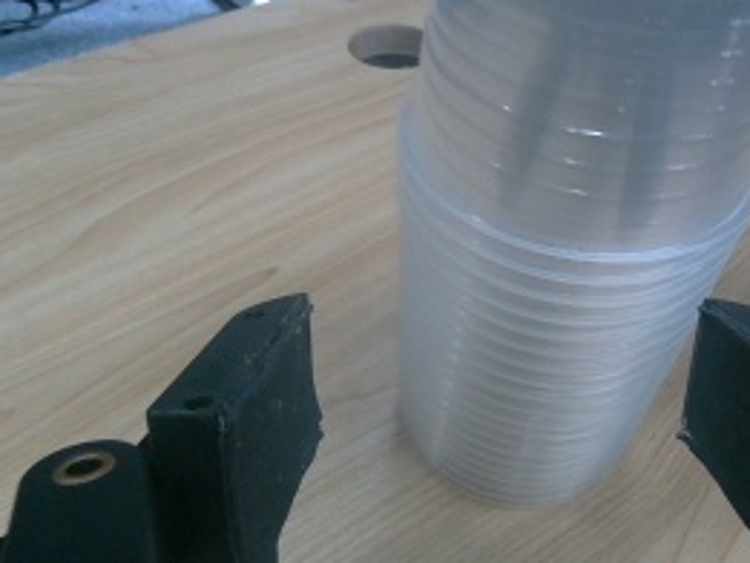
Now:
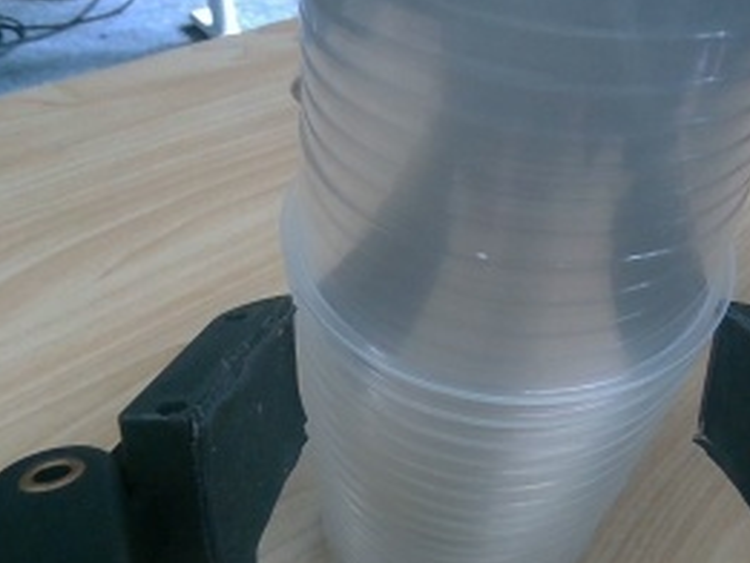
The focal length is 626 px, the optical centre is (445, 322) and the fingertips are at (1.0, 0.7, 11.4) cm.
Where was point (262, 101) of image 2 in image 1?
[322, 58]
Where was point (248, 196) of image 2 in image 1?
[316, 143]
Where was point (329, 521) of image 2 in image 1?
[409, 412]
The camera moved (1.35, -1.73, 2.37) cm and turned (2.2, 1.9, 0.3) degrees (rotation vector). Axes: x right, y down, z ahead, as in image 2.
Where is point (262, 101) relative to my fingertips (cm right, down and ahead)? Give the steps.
In image 1: (322, 58)
Lens distortion: small
With the camera's turn undone = (322, 58) rotated by (-2.2, -1.9, -0.3) degrees = (301, 85)
Disparity in x = 301 − 262 = 39 px
Pixels from centre = 301 − 445 = -144 px
Depth = (focal length × move right − pixels from centre × move ahead) / disparity = (626 × 1.35 − (-144) × 2.37) / 39 = (845.1 − (-341.28)) / 39 = 1186.38 / 39 = 30.4 cm
Right of the camera = (x − centre x) × depth / focal length = (262 − 445) × 30.4 / 626 = -8.9 cm
Down from the camera = (y − centre y) × depth / focal length = (101 − 322) × 30.4 / 626 = -10.7 cm
From the fingertips = (right, down, depth) − fingertips = (-8.9, -10.7, 30.4) − (1.0, 0.7, 11.4) = (-9.9, -11.4, 19.0) cm
Would the fingertips close on that exact spot? no
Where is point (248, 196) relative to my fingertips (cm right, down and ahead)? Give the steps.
In image 1: (316, 143)
Lens distortion: small
With the camera's turn undone = (316, 143) rotated by (-2.2, -1.9, -0.3) degrees = (295, 168)
Disparity in x = 295 − 248 = 47 px
Pixels from centre = 295 − 445 = -150 px
Depth = (focal length × move right − pixels from centre × move ahead) / disparity = (626 × 1.35 − (-150) × 2.37) / 47 = (845.1 − (-355.5)) / 47 = 1200.6 / 47 = 25.5 cm
Right of the camera = (x − centre x) × depth / focal length = (248 − 445) × 25.5 / 626 = -8.0 cm
Down from the camera = (y − centre y) × depth / focal length = (196 − 322) × 25.5 / 626 = -5.1 cm
From the fingertips = (right, down, depth) − fingertips = (-8.0, -5.1, 25.5) − (1.0, 0.7, 11.4) = (-9.0, -5.8, 14.1) cm
Would the fingertips close on that exact spot? no
